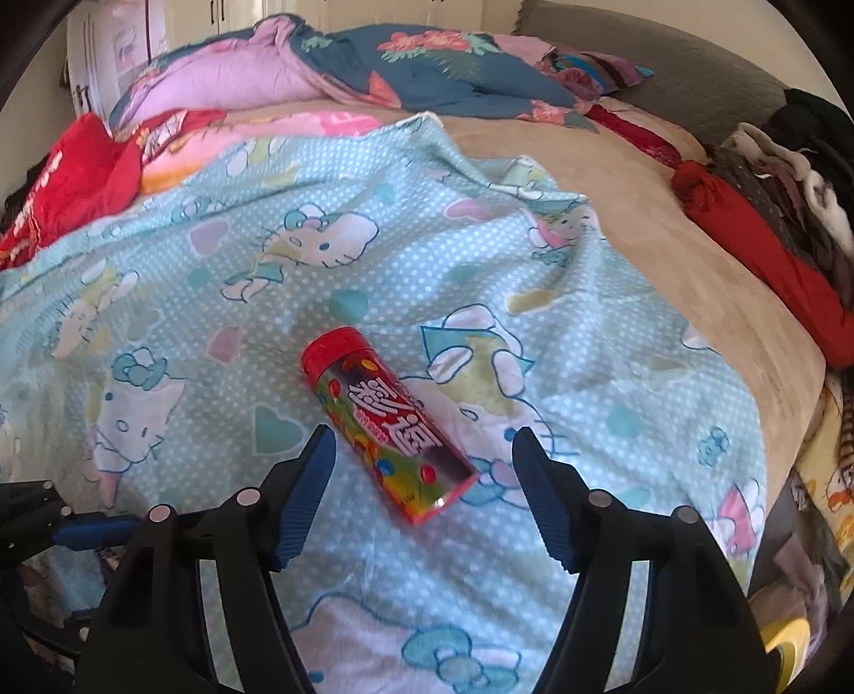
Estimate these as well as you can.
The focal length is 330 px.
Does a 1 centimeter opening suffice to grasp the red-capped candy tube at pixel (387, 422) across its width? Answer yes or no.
no
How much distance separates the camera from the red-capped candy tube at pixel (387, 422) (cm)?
12 centimeters
